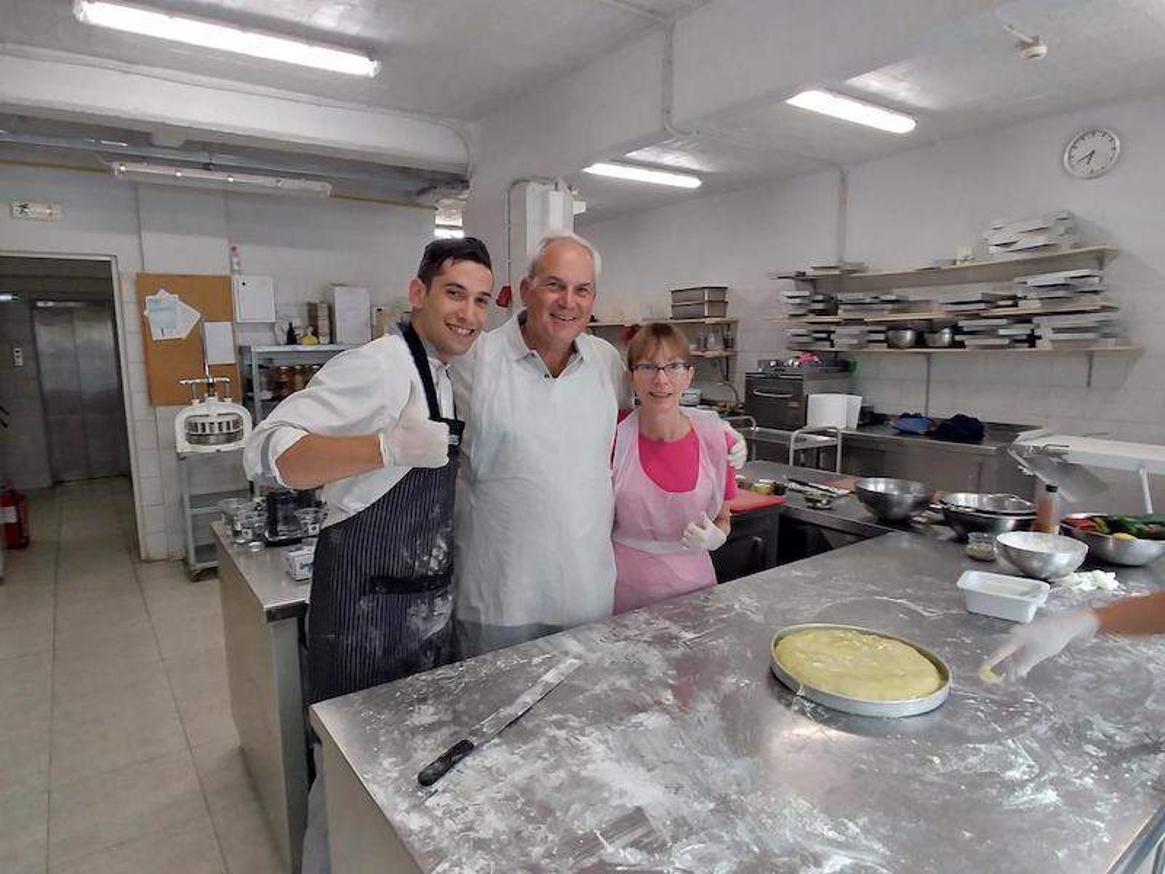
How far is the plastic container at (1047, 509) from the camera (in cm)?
208.4
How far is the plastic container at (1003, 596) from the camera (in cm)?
164.3
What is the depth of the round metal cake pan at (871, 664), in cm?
120.2
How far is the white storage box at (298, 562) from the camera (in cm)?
197.0
